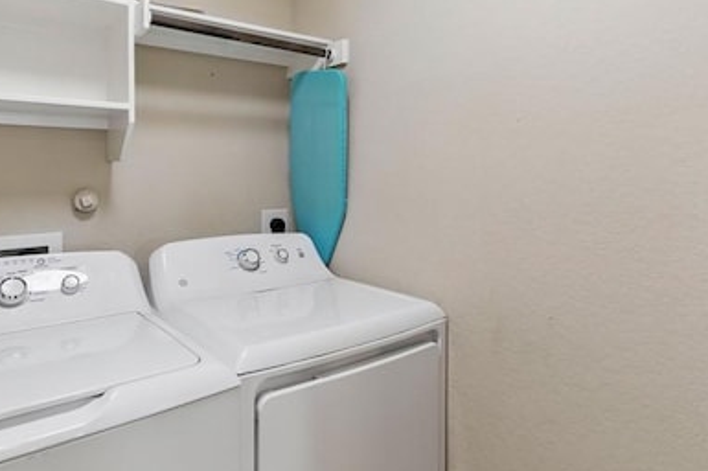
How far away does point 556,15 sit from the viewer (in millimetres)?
1122

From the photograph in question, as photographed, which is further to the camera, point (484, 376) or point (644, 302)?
point (484, 376)

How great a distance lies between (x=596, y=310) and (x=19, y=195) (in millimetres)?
1617

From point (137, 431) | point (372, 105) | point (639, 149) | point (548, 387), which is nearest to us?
point (137, 431)

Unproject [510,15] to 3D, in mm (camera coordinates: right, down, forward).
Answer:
(412, -589, 1209)

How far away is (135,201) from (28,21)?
0.64 m

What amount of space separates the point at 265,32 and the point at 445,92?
26.0 inches

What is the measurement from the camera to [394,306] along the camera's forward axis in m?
1.38

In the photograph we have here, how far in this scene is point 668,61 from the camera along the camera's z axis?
3.14 feet

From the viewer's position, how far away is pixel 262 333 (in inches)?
44.0

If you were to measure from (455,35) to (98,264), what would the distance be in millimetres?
1228

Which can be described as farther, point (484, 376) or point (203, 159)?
point (203, 159)

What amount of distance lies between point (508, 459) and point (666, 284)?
632 mm

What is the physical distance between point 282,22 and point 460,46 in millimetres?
937

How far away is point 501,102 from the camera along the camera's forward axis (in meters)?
1.26

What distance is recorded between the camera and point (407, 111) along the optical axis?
150cm

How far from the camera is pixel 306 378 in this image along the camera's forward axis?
3.67ft

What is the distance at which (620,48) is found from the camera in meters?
1.03

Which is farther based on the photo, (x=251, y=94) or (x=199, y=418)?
(x=251, y=94)

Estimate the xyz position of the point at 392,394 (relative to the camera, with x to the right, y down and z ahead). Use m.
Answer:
(0.09, 0.40, 1.28)

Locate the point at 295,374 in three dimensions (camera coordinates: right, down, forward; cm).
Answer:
(-14, 30, 109)

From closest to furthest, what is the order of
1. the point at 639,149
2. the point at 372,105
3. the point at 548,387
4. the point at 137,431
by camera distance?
the point at 137,431 < the point at 639,149 < the point at 548,387 < the point at 372,105

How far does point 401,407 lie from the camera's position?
1310 millimetres
